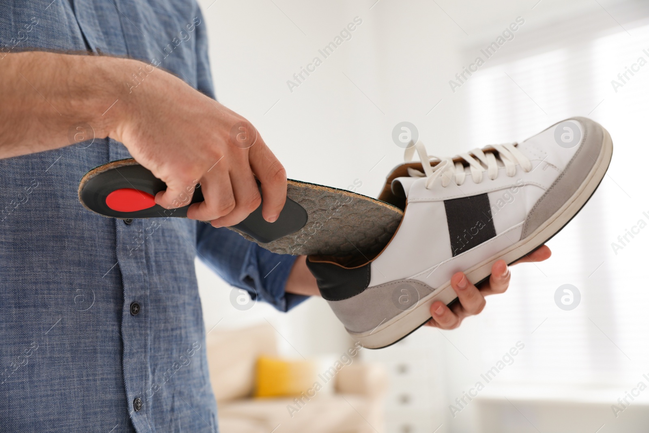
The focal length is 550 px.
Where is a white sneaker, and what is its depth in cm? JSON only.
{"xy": [463, 224], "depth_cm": 48.4}
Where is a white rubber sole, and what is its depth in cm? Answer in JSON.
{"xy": [484, 266], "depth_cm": 48.1}
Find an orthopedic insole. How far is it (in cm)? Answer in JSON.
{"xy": [286, 234], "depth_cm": 42.7}
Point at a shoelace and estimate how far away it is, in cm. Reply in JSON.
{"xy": [474, 163], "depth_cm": 50.7}
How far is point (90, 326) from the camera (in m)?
0.416
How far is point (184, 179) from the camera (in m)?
0.321
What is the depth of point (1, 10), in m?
0.409
